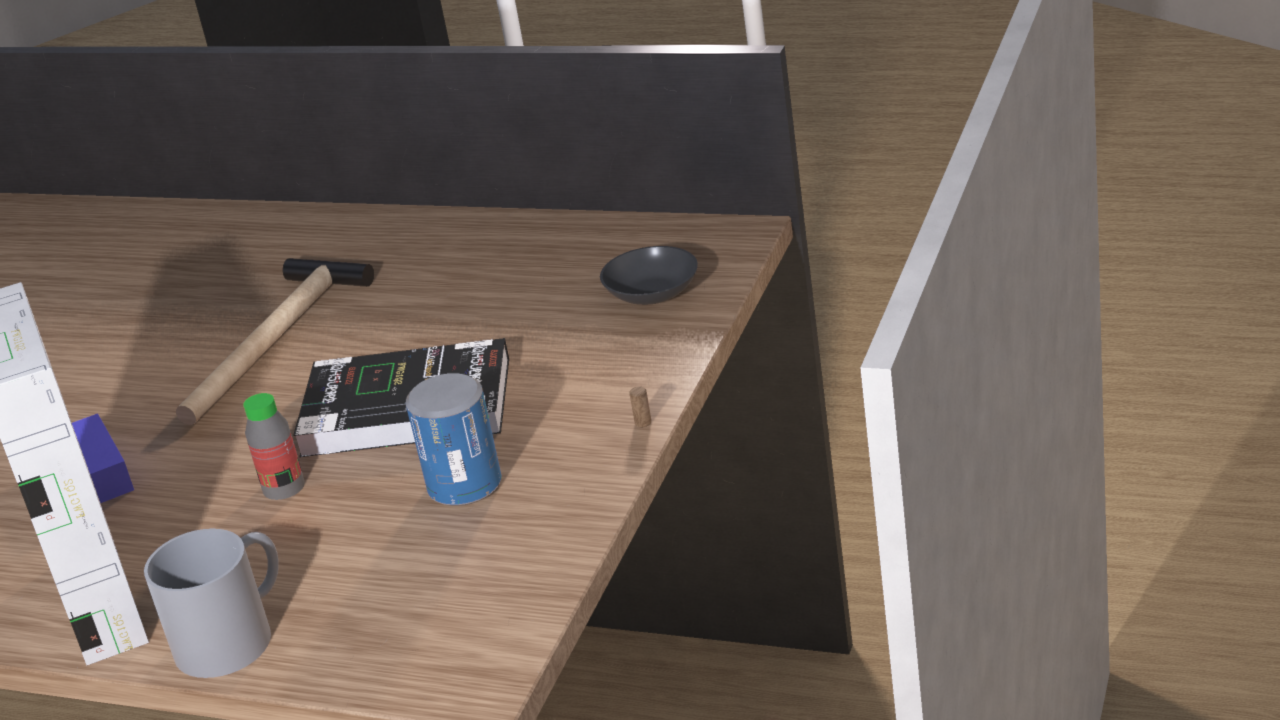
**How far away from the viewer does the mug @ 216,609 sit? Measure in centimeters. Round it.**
Roughly 169 centimetres from the viewpoint.

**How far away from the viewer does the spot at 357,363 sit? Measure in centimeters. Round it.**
Roughly 210 centimetres from the viewpoint.

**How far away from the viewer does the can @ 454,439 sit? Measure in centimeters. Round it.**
Roughly 185 centimetres from the viewpoint.

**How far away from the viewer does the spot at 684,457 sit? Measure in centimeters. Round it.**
Roughly 255 centimetres from the viewpoint.

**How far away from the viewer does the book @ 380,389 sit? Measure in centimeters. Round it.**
Roughly 205 centimetres from the viewpoint.

